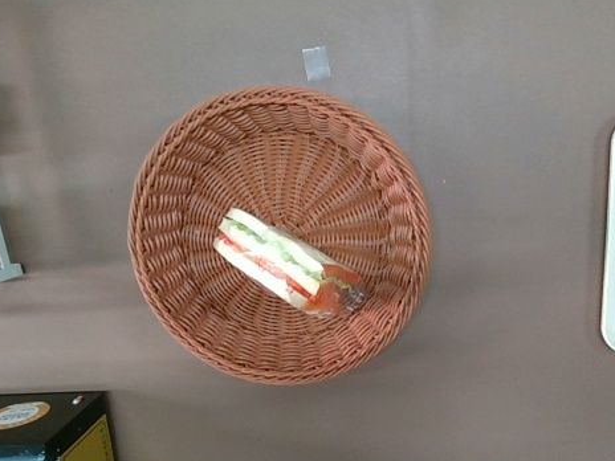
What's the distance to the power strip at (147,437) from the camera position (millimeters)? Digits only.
no power strip visible
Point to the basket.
(190,309)
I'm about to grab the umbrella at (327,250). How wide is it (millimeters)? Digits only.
no umbrella in this image
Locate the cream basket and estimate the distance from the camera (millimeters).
no cream basket in view
